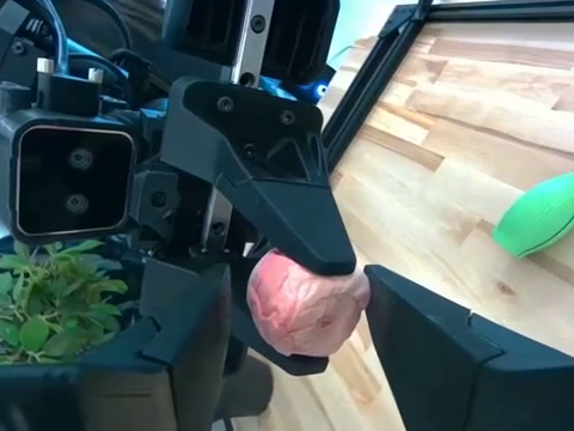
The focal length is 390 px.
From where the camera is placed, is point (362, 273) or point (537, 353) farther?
point (362, 273)

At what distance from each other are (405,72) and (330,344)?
0.633 m

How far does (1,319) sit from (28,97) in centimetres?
38.2

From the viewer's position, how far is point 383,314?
0.308 feet

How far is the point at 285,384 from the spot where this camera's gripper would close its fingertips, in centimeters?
53.2

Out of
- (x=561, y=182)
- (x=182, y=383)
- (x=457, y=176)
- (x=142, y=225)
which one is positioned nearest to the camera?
(x=182, y=383)

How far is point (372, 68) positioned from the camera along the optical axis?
0.694 metres

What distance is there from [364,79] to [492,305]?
1.508ft

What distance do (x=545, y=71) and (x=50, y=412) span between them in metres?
0.541

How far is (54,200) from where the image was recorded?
148mm

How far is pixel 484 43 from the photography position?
529 millimetres

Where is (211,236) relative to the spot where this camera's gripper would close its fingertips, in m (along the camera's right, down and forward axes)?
(-0.037, -0.010, 0.049)

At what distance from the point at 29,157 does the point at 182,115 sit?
6.2 centimetres

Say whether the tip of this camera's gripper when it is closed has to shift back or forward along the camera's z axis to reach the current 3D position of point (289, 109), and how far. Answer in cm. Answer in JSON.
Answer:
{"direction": "forward", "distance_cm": 3.8}

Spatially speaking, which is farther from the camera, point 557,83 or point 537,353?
point 557,83

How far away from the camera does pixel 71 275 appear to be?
18.37 inches

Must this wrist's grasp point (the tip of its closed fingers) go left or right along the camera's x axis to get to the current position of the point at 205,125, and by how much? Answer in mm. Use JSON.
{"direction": "left", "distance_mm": 32}

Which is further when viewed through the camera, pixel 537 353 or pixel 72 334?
pixel 72 334

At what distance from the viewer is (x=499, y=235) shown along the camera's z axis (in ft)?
1.220

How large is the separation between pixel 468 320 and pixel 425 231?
43.8 centimetres

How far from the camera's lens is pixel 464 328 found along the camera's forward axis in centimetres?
7.0

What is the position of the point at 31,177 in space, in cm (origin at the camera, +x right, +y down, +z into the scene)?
(-9.5, -1.4, 14.0)

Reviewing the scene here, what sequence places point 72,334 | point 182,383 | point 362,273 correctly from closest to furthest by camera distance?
point 182,383, point 362,273, point 72,334

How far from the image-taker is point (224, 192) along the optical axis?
4.61 inches

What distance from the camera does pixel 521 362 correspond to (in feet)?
0.194

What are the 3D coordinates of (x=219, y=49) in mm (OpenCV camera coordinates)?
(-27, -65, 152)

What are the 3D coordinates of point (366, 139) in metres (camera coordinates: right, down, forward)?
(0.133, -0.128, 0.661)
